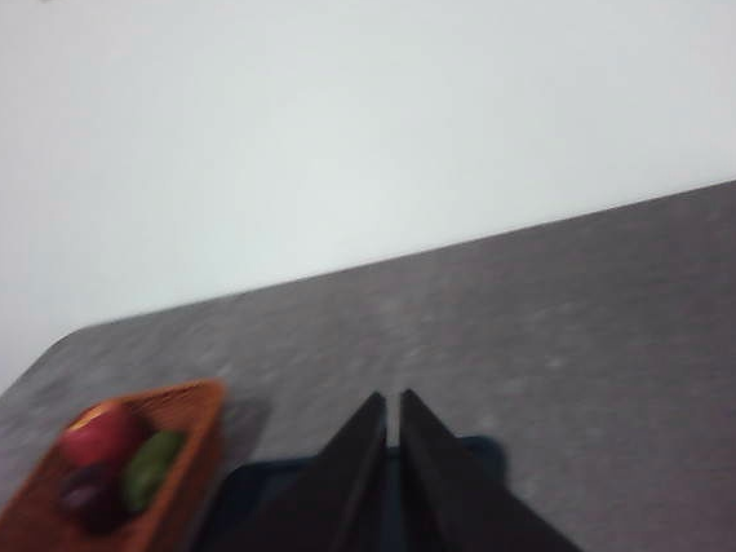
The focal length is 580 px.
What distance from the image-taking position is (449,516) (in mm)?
76

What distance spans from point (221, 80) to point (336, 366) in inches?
15.56

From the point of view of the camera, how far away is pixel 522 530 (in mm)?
73

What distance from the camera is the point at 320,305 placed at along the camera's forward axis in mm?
785

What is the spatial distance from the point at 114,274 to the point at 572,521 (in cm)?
80.4

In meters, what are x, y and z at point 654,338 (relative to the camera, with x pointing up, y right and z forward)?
(-0.056, 0.256, 0.515)

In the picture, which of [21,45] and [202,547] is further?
[21,45]

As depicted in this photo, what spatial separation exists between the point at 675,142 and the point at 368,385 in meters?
0.456

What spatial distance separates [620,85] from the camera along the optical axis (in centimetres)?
65.5

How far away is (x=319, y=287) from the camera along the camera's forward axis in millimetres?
831

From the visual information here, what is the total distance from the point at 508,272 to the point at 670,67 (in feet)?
0.942

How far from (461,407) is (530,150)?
0.352 metres

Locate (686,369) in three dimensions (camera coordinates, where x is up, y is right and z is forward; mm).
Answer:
(-77, 262, 473)

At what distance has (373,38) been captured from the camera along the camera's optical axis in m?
0.686

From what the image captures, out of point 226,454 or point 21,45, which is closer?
point 226,454

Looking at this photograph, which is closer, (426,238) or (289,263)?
(426,238)

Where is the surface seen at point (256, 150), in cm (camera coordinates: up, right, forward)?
(17.0, -15.1, 79.3)

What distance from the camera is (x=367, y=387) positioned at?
604 mm

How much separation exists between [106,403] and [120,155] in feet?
1.258

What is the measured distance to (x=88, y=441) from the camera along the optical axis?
575 mm

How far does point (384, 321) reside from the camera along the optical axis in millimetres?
698

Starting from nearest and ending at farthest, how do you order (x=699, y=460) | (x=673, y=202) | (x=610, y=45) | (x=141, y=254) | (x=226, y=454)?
1. (x=699, y=460)
2. (x=226, y=454)
3. (x=610, y=45)
4. (x=673, y=202)
5. (x=141, y=254)

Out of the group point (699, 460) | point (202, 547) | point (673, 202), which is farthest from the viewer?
point (673, 202)
